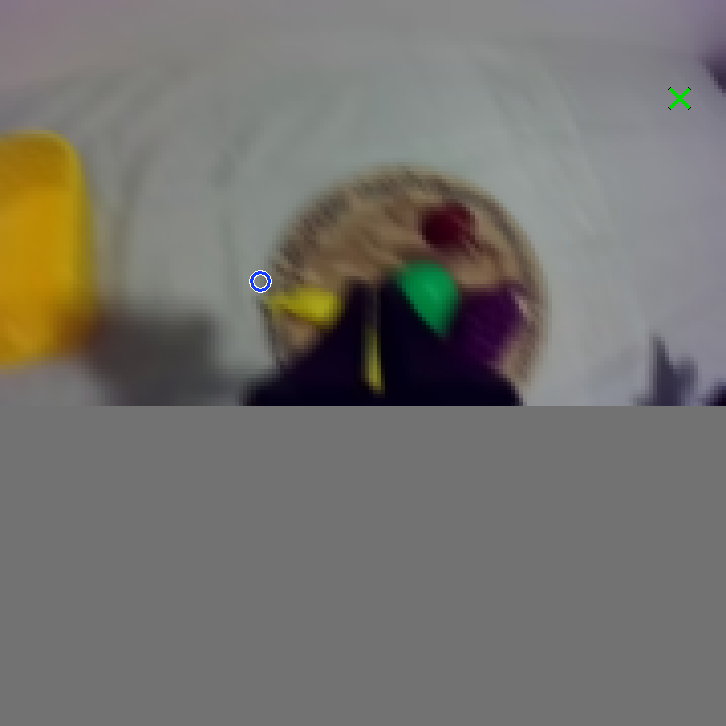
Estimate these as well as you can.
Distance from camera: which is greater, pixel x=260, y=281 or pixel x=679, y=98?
Pixel x=679, y=98.

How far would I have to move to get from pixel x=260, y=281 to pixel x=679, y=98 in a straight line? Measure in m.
Approx. 0.954 m.

